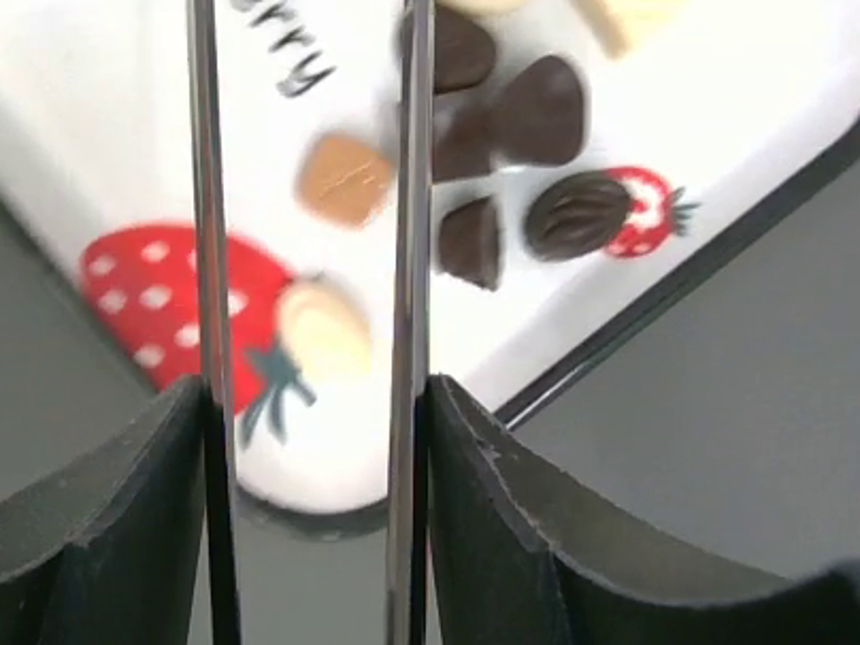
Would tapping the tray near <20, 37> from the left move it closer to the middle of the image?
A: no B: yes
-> B
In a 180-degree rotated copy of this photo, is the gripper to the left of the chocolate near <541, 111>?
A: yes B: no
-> B
